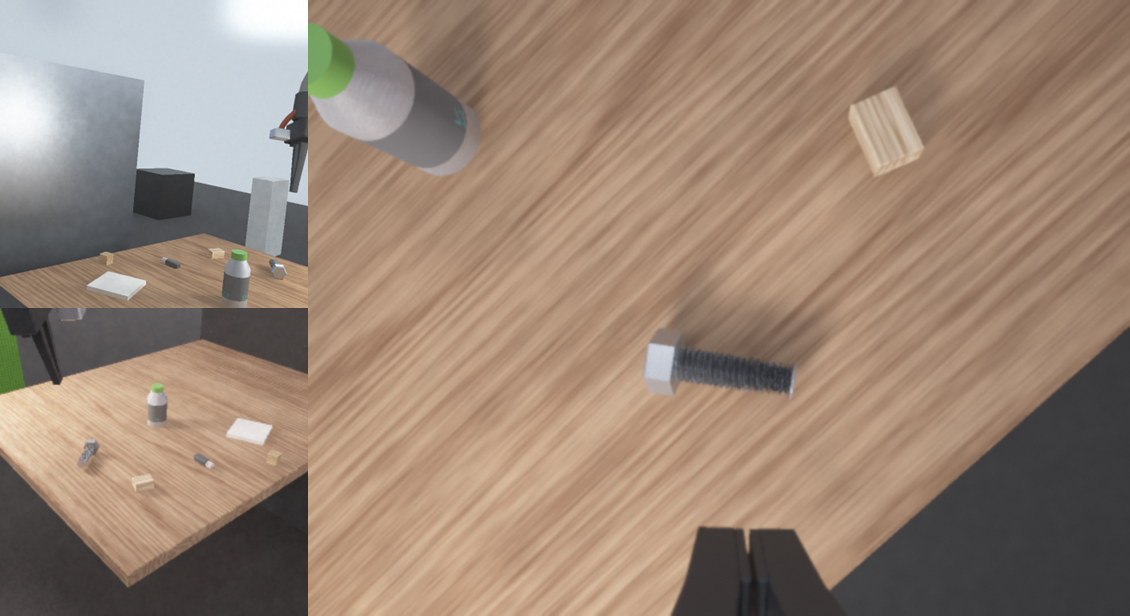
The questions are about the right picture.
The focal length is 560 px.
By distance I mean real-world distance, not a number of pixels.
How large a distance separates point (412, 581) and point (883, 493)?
284 mm

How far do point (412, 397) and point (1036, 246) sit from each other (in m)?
0.37

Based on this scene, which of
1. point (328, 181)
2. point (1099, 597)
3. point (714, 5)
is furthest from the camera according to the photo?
point (1099, 597)

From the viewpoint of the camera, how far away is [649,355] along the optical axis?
0.30 meters

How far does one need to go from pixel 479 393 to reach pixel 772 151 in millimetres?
227

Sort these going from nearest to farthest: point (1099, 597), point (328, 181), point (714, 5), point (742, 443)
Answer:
point (742, 443) < point (714, 5) < point (328, 181) < point (1099, 597)

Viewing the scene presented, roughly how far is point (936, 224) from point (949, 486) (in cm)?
67.7

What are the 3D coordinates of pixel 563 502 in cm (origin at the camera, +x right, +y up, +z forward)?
(-9.1, -11.4, 33.1)

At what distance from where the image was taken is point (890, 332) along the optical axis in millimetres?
309

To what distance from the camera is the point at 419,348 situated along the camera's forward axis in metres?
0.35

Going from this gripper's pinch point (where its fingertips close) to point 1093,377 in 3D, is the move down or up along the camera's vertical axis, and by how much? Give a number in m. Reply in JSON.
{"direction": "down", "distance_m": 0.049}

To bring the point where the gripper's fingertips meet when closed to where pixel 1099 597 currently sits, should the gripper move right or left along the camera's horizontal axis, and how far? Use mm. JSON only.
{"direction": "right", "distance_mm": 547}

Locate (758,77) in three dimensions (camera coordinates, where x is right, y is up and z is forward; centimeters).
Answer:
(2.3, 13.5, 33.1)

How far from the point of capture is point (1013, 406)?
0.975 feet

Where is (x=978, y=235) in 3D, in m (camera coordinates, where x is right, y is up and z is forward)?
(0.140, 0.039, 0.306)

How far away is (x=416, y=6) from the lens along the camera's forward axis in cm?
36.9

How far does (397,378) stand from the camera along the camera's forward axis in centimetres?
35.2

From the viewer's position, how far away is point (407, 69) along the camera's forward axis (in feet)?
0.97

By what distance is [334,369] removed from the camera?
360mm

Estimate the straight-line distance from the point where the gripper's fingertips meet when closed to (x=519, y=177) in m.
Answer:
0.29

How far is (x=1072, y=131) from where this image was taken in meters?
0.30

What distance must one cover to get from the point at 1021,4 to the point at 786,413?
0.26 m

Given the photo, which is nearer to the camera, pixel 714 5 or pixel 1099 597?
pixel 714 5

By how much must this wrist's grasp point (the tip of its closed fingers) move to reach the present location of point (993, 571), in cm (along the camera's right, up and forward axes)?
(40.4, -34.0, 72.2)

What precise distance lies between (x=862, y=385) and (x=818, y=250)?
3.09 inches

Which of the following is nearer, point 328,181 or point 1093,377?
point 328,181
